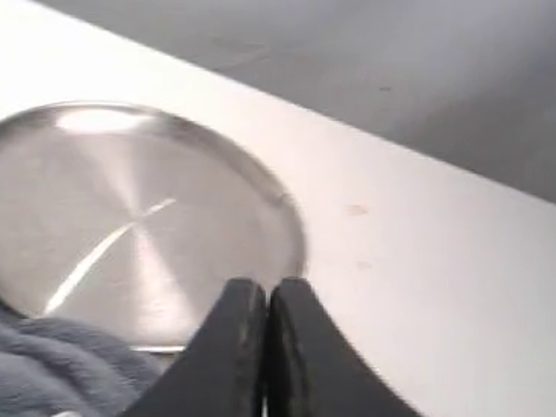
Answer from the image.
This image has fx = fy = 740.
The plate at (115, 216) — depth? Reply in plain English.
The plate at (115, 216) sits about 55.3 cm away.
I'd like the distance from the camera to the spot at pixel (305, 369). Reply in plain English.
That's 8.8 cm.
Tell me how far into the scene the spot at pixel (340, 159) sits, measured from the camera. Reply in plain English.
The depth is 70.6 cm.
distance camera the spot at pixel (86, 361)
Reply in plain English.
The spot at pixel (86, 361) sits about 40.9 cm away.
